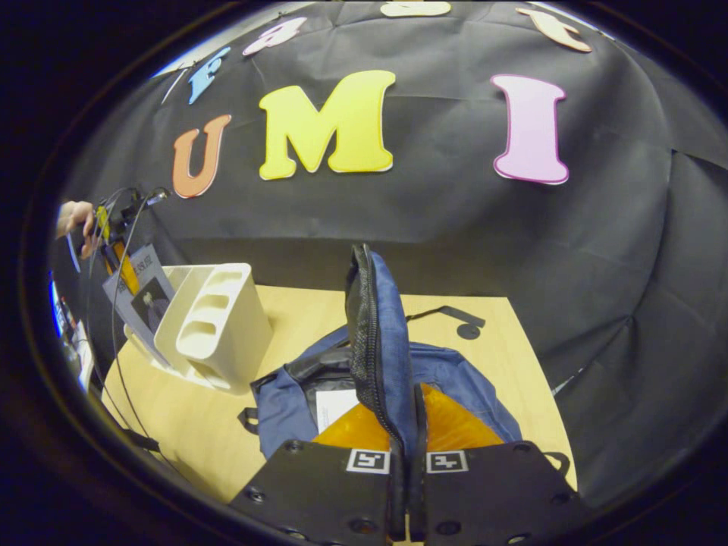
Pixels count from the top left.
the bookshelf at pixel 217,322 depth estimate	0.38 m
point 520,368 z distance from camera	0.39 m
z offset point 578,332 from point 464,353	0.10 m
point 566,272 z-depth	0.50 m
depth at point 467,117	0.40 m
point 373,176 distance to camera	0.53 m
